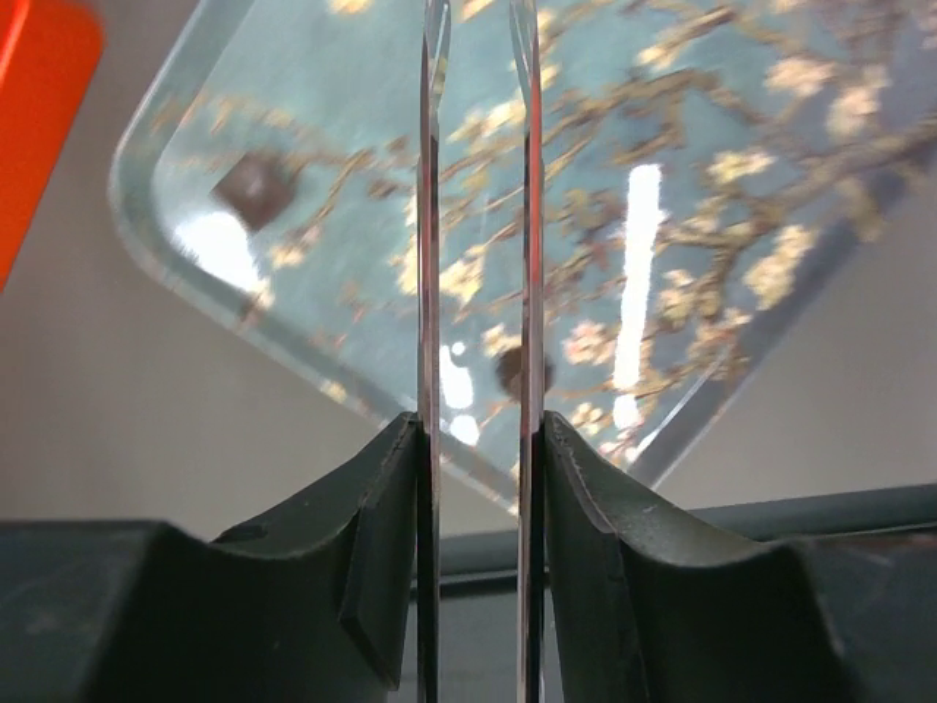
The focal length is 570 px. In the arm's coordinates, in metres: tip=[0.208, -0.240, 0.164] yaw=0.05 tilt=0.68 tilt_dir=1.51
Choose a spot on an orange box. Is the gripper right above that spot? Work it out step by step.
Orange box: at (50, 37)
Where the gripper would land: (457, 333)
Gap right in the image ≈ -0.161 m
Gap up in the image ≈ 0.128 m
Image right, in the arm's axes = (cos(yaw), sin(yaw)) = (cos(0.05), sin(0.05)) = (0.999, 0.050)
Image up, in the arm's axes = (-sin(yaw), cos(yaw)) = (-0.050, 0.999)
Move = gap right · image right + gap up · image up = -0.161 · (0.999, 0.050) + 0.128 · (-0.050, 0.999) = (-0.167, 0.120) m
Target = tip + move = (0.208, -0.240) + (-0.167, 0.120) = (0.041, -0.120) m
Length of the move = √((-0.167)² + 0.120²) = 0.206 m
Lined up (within 0.02 m)? 0.206 ≥ 0.02, so no
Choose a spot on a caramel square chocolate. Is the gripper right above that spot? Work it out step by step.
Caramel square chocolate: at (258, 191)
Where the gripper would land: (457, 333)
Gap right in the image ≈ -0.094 m
Gap up in the image ≈ 0.071 m
Image right, in the arm's axes = (cos(yaw), sin(yaw)) = (cos(0.05), sin(0.05)) = (0.999, 0.050)
Image up, in the arm's axes = (-sin(yaw), cos(yaw)) = (-0.050, 0.999)
Move = gap right · image right + gap up · image up = -0.094 · (0.999, 0.050) + 0.071 · (-0.050, 0.999) = (-0.097, 0.066) m
Target = tip + move = (0.208, -0.240) + (-0.097, 0.066) = (0.111, -0.174) m
Length of the move = √((-0.097)² + 0.066²) = 0.117 m
Lined up (within 0.02 m)? 0.117 ≥ 0.02, so no
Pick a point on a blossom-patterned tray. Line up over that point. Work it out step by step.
Blossom-patterned tray: at (740, 139)
Where the gripper would land: (457, 333)
Gap right in the image ≈ 0.138 m
Gap up in the image ≈ 0.093 m
Image right, in the arm's axes = (cos(yaw), sin(yaw)) = (cos(0.05), sin(0.05)) = (0.999, 0.050)
Image up, in the arm's axes = (-sin(yaw), cos(yaw)) = (-0.050, 0.999)
Move = gap right · image right + gap up · image up = 0.138 · (0.999, 0.050) + 0.093 · (-0.050, 0.999) = (0.133, 0.100) m
Target = tip + move = (0.208, -0.240) + (0.133, 0.100) = (0.341, -0.140) m
Length of the move = √(0.133² + 0.100²) = 0.166 m
Lined up already (within 0.02 m)? 0.166 ≥ 0.02, so no
